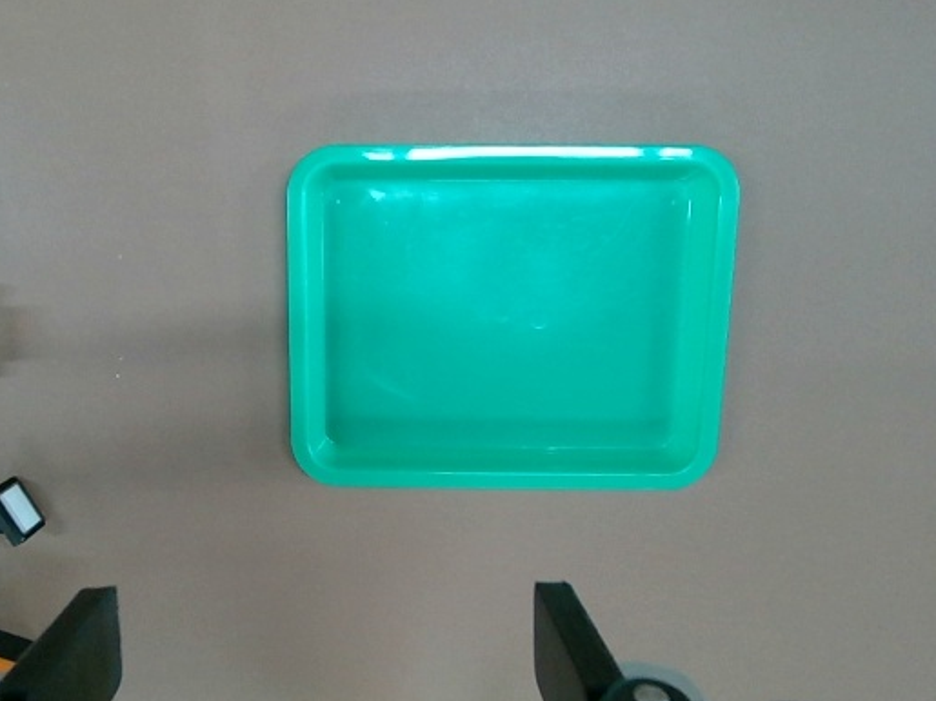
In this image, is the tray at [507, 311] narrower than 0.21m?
no

